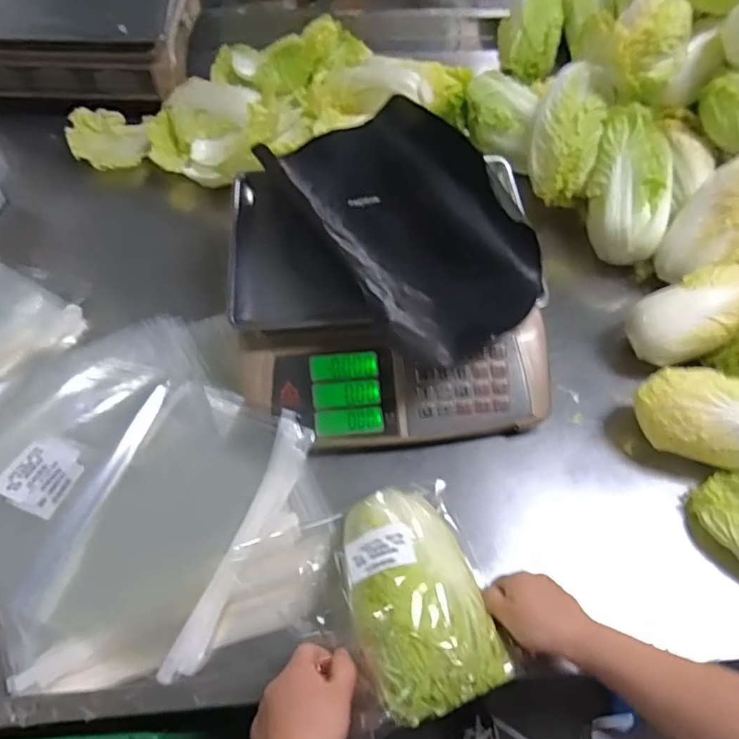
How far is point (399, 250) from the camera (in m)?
0.565
